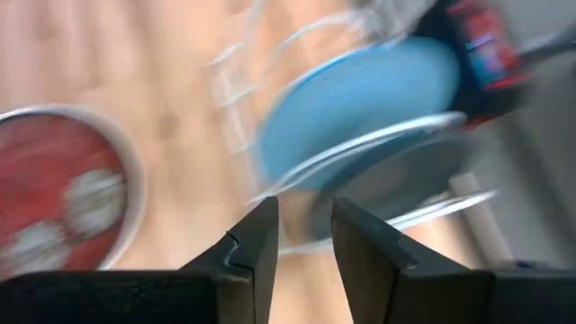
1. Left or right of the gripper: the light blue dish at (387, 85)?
Right.
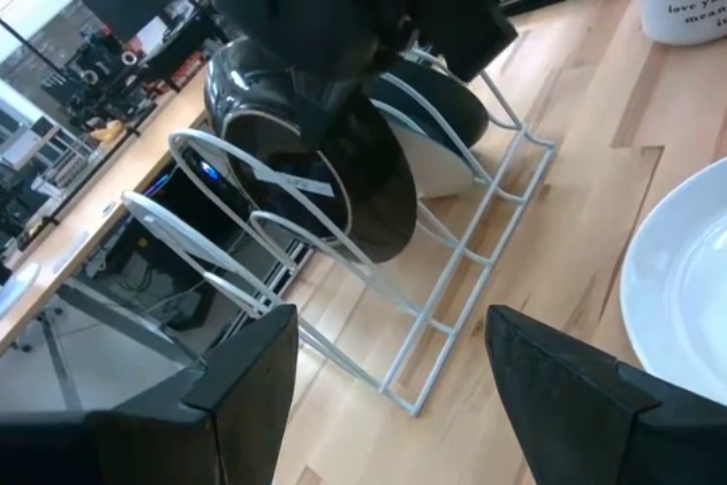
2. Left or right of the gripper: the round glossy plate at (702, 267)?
Right.
